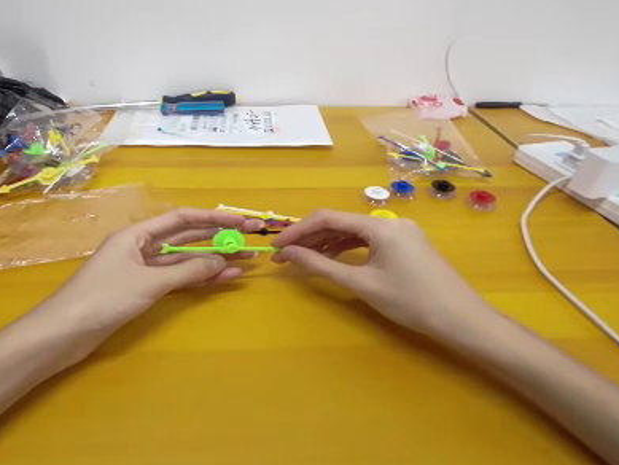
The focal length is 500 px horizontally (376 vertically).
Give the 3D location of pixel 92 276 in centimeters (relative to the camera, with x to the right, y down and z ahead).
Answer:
(-13.4, 3.5, 32.5)

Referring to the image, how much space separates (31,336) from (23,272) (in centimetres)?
12.2

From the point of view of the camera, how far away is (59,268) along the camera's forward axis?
1.320 ft

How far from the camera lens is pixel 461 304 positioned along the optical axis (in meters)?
0.342

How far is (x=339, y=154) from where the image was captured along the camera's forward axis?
596 mm

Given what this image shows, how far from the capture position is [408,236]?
0.356 meters

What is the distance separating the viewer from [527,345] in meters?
0.332

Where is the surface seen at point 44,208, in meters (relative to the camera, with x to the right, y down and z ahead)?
(-0.241, -0.025, 0.450)

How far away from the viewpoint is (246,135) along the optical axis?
60.3 centimetres

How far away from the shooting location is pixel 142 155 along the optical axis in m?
0.547

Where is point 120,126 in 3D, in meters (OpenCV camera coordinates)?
(-0.233, -0.165, 0.585)

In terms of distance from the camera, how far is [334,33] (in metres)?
0.611

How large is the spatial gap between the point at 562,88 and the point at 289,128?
16.35 inches

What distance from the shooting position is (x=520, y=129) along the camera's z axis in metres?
0.700
